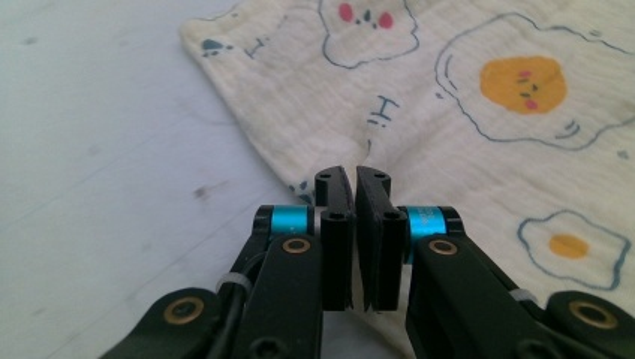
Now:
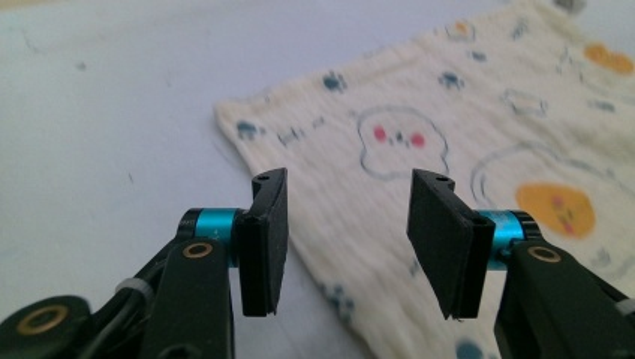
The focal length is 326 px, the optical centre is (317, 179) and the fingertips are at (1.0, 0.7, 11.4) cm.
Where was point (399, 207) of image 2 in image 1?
[369, 98]
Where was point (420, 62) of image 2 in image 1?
out of view
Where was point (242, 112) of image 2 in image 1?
[209, 32]
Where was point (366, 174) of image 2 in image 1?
[329, 64]
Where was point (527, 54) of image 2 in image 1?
out of view
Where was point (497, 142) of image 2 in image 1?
[470, 17]
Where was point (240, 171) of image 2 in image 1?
[206, 92]
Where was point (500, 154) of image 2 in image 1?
[472, 30]
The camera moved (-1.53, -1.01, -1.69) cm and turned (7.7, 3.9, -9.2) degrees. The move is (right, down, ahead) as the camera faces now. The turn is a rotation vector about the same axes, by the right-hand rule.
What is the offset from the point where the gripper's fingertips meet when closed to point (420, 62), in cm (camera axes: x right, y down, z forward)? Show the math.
Match in image 1: out of view, so can't triangulate
Depth: about 23.5 cm
Right of the camera = (x - centre x) * depth / focal length = (420 - 317) * 23.5 / 326 = 7.4 cm
Down from the camera = (y - centre y) * depth / focal length = (62 - 179) * 23.5 / 326 = -8.4 cm
Offset = (right, down, depth) - fingertips = (7.4, -8.4, 23.5) - (1.0, 0.7, 11.4) = (6.4, -9.1, 12.1) cm
Between the fingers? no
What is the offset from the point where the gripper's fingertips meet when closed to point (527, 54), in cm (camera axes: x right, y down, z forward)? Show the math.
Match in image 1: out of view, so can't triangulate
Depth: about 25.5 cm
Right of the camera: about 16.6 cm
Down from the camera: about -9.9 cm
Offset = (right, down, depth) - fingertips = (16.6, -9.9, 25.5) - (1.0, 0.7, 11.4) = (15.6, -10.6, 14.1) cm
Between the fingers? no
